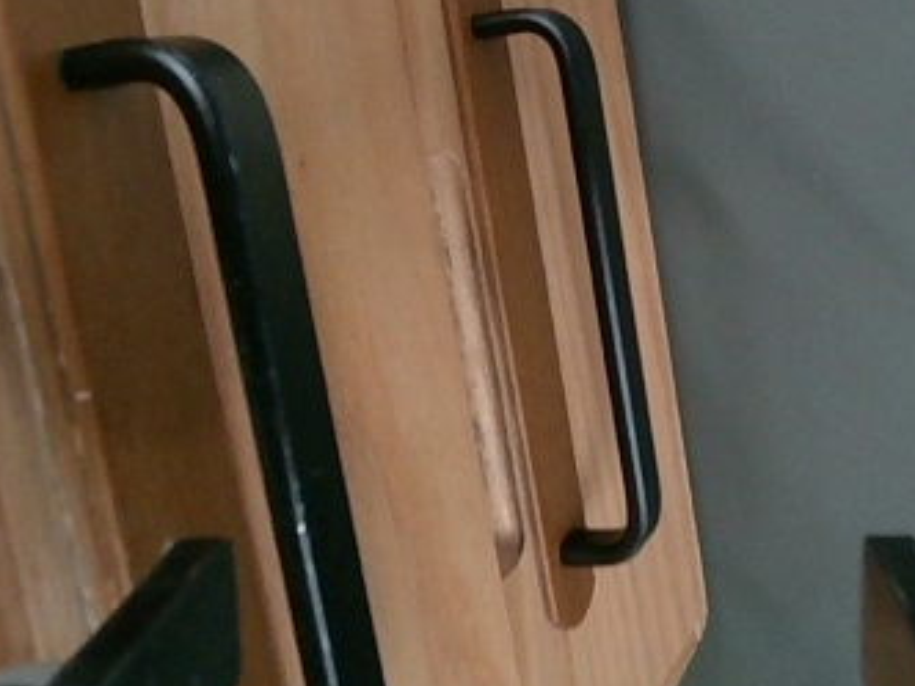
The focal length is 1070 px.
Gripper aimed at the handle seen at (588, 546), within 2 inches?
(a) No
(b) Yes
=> a
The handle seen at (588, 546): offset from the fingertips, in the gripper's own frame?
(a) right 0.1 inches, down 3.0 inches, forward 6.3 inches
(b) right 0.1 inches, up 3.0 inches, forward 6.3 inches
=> a
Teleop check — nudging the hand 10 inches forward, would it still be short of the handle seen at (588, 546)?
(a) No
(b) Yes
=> a
